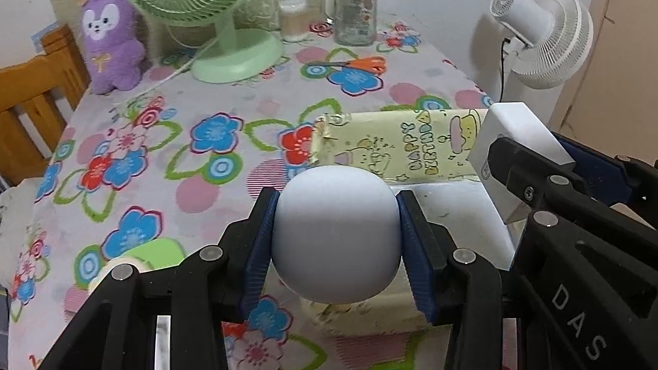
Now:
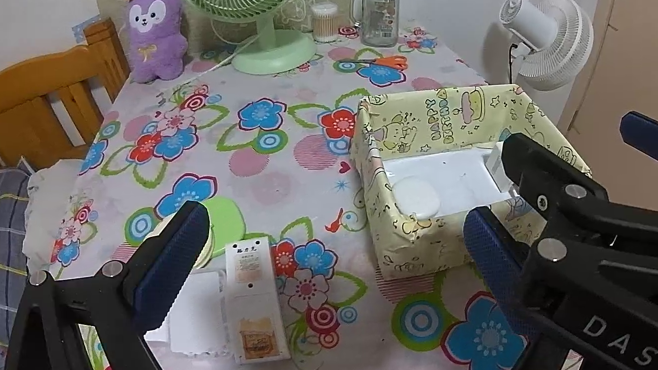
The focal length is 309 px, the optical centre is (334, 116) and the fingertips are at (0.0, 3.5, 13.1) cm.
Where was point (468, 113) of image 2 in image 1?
[458, 141]
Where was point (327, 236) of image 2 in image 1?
[281, 292]
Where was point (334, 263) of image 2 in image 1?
[288, 325]
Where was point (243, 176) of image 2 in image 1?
[190, 212]
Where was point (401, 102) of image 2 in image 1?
[368, 124]
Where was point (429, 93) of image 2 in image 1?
[407, 115]
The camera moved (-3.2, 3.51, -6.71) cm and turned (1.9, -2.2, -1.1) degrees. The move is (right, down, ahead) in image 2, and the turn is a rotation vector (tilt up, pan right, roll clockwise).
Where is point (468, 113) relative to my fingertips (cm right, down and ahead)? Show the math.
Same point in image 1: (458, 141)
Lens distortion: small
With the camera's turn undone = (458, 141) rotated by (-1.9, 2.2, 1.1) degrees = (472, 154)
Shift in y = 154 - 113 = 41 px
Pixels from centre = 154 - 116 = 38 px
Depth = (focal length · move down - pixels from centre · move ahead) / shift = (309 · 3.51 - 38 · (-6.71)) / 41 = (1084.59 - (-254.98)) / 41 = 1339.57 / 41 = 32.7 cm
Right of the camera ≈ 15.2 cm
Down from the camera ≈ -0.3 cm
Offset = (right, down, depth) - fingertips = (15.2, -0.3, 32.7) - (0.0, 3.5, 13.1) = (15.2, -3.8, 19.6) cm
Would the fingertips close on that exact spot? no
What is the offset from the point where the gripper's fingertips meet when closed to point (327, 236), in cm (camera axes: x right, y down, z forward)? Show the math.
Same point in image 1: (281, 292)
Lens distortion: too large to triangulate
Estimated depth ≈ 29.1 cm
Right of the camera ≈ -0.7 cm
Down from the camera ≈ 12.0 cm
Offset = (right, down, depth) - fingertips = (-0.7, 12.0, 29.1) - (0.0, 3.5, 13.1) = (-0.7, 8.5, 16.0) cm
Would the fingertips close on that exact spot? no
